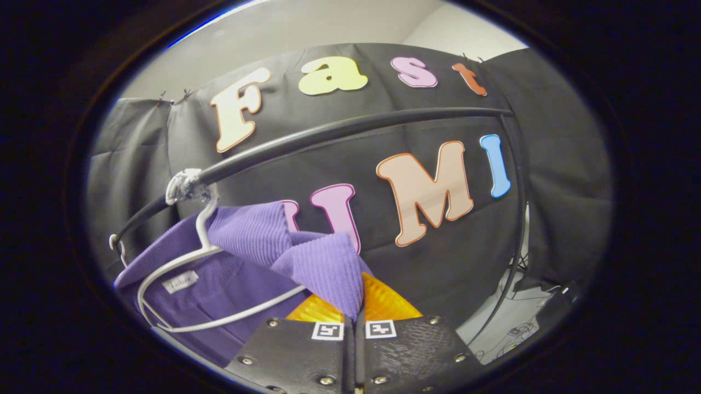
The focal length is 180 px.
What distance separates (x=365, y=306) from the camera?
87 millimetres

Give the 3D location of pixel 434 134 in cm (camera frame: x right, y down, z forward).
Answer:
(26.9, -24.5, 49.4)

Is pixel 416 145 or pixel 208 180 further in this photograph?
pixel 416 145

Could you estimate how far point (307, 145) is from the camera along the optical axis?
15.4 cm

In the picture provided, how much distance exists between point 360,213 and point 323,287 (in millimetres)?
402

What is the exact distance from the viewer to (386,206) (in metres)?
0.496

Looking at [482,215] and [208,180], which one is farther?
[482,215]

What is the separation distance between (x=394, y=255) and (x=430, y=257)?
0.460 ft

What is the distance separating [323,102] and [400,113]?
409mm

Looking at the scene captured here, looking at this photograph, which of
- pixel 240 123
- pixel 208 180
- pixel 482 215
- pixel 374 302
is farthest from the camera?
pixel 482 215

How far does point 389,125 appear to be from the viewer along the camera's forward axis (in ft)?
0.555

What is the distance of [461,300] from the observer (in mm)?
573

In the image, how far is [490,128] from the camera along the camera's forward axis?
1.744 feet

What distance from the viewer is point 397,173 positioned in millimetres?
467

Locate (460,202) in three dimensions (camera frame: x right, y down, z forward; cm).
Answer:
(37.5, 0.5, 52.4)

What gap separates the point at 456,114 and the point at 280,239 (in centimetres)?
26.8

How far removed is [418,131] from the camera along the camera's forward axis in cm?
48.8

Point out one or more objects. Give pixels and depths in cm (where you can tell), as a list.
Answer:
- rail (349, 130): 15.7 cm
- sweater (328, 267)
- white hanger (195, 255)
